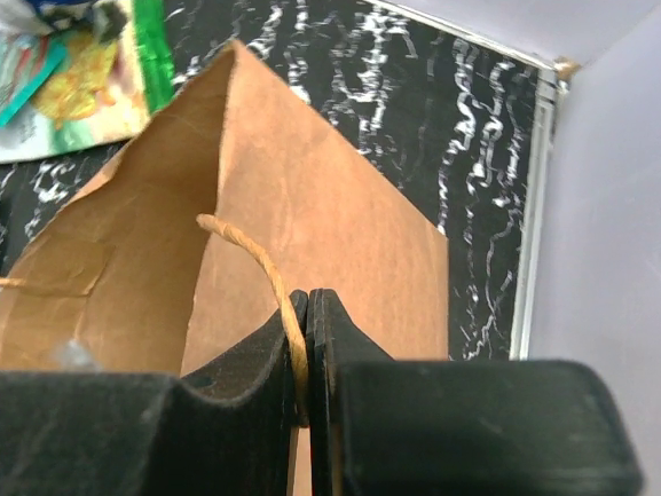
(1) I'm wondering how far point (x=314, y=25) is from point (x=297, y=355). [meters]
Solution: 0.577
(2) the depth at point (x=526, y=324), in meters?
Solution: 0.534
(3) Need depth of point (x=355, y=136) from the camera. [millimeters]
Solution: 546
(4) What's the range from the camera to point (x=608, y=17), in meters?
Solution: 0.579
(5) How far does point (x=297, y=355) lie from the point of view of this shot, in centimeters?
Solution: 9.0
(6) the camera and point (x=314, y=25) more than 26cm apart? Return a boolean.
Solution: true
